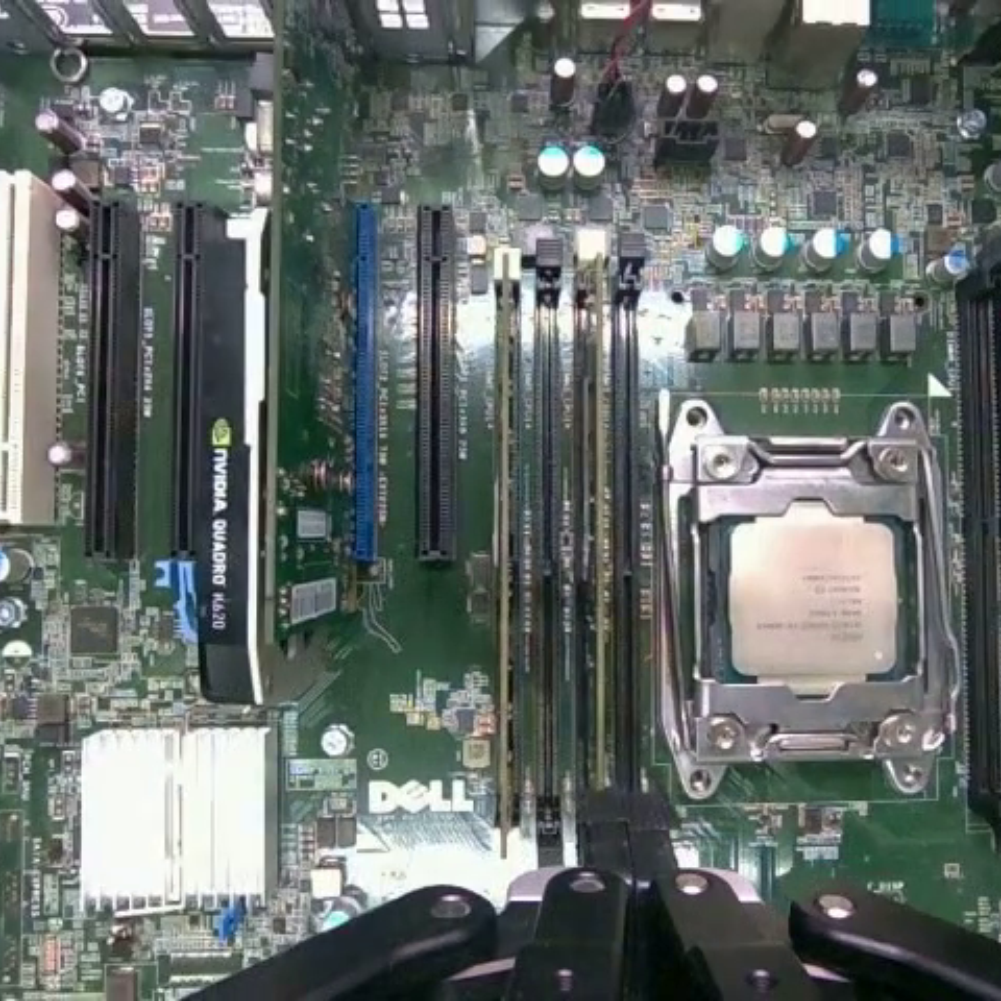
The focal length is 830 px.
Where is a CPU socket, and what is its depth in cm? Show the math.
Pixel: (808, 647)
Edge pixels: (803, 438), (809, 759)
Apparent size = sqrt((809 - 803)^2 + (759 - 438)^2) = 321 px
True size ≈ 8.2 cm
Depth = focal length * true size / apparent size = 830 * 8.2 / 321 = 21.2 cm
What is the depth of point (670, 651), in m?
0.212
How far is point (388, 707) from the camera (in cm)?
21.1
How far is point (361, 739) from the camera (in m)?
0.210
